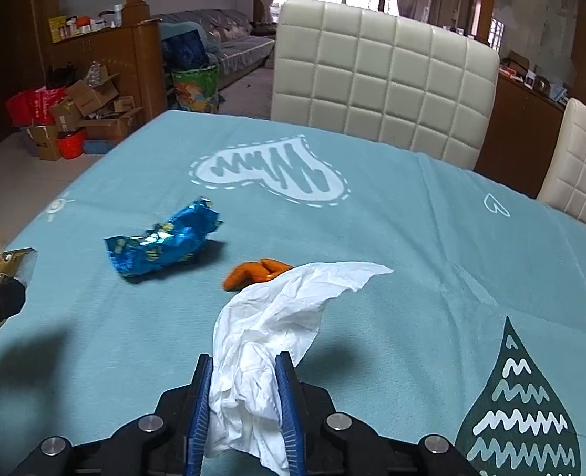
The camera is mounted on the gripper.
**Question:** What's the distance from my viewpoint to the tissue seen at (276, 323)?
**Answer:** Approx. 0.128 m.

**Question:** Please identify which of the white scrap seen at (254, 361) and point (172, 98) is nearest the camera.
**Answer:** The white scrap seen at (254, 361).

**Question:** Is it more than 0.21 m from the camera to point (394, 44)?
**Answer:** Yes.

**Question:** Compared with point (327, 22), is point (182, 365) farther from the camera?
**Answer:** No.

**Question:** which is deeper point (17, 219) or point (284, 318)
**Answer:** Point (17, 219).

